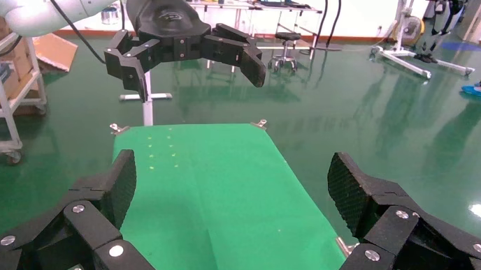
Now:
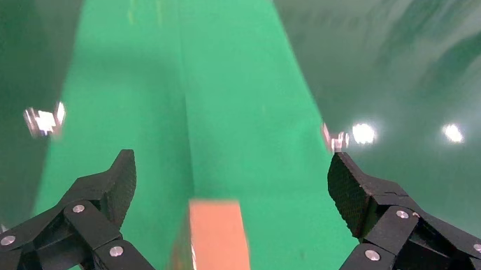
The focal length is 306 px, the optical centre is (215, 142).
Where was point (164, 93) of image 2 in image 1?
[190, 229]
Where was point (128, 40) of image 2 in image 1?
[152, 185]
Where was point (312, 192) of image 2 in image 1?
out of view
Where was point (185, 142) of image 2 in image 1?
out of view
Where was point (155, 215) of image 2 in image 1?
out of view
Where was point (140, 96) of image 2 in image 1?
[169, 235]
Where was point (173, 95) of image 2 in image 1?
[197, 229]
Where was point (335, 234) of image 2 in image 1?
out of view
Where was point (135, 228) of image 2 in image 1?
out of view
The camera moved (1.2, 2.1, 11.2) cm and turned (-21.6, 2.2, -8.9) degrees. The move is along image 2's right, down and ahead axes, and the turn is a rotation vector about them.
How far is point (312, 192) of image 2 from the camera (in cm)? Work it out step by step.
Same point in image 1: out of view, so can't triangulate
Depth ≈ 63.1 cm
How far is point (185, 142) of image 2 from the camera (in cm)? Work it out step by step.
Same point in image 1: out of view, so can't triangulate
Depth ≈ 67.6 cm
